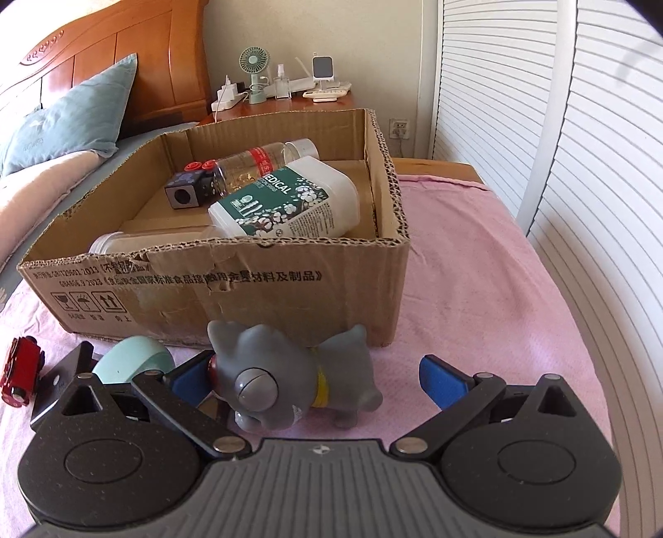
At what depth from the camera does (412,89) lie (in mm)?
999

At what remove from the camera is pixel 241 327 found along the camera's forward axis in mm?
111

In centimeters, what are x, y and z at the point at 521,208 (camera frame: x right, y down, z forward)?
(37.9, -14.4, 49.0)

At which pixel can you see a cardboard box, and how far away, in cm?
(232, 298), 14.1 cm

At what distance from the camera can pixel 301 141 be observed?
0.265m

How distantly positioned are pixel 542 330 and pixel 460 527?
0.590ft

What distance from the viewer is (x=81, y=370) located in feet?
0.455

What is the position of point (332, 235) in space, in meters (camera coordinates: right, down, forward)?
(0.006, -0.031, 0.193)

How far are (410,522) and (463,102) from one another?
1.022m

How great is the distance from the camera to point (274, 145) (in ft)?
0.829

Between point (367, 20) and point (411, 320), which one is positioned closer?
point (411, 320)

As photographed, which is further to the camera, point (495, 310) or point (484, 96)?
point (484, 96)

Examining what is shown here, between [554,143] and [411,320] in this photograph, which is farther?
[554,143]

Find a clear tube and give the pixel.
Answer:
[157,240]

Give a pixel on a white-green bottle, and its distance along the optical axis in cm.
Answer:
(285,202), 17.7 cm

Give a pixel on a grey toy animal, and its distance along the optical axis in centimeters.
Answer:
(285, 373), 10.4 centimeters

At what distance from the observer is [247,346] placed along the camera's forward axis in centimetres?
10.6

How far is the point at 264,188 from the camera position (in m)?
0.190

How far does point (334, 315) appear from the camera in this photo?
0.479ft

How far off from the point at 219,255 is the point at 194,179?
176mm

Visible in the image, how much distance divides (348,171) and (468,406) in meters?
0.280
